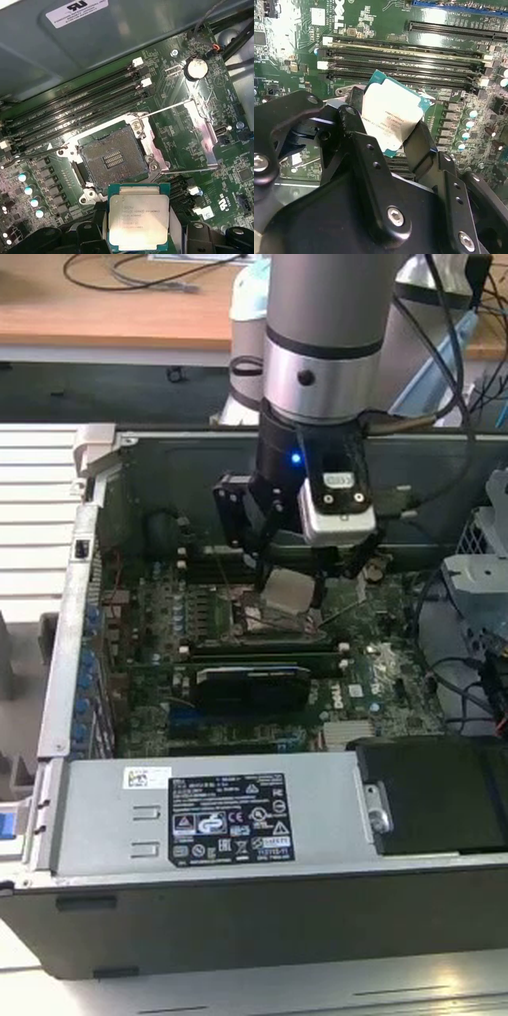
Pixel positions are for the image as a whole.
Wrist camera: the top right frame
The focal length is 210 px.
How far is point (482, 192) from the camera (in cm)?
10.3
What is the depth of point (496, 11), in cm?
17.8
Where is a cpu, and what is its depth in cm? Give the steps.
Location: (390, 119)
Endpoints: (363, 94), (412, 130)
Apparent span = sqrt((412 - 363)**2 + (130 - 94)**2) = 61 px
Real span ~ 4.3 cm
Distance = focal length * real span / apparent span = 210 * 4.3 / 61 = 14.8 cm
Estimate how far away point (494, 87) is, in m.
0.215
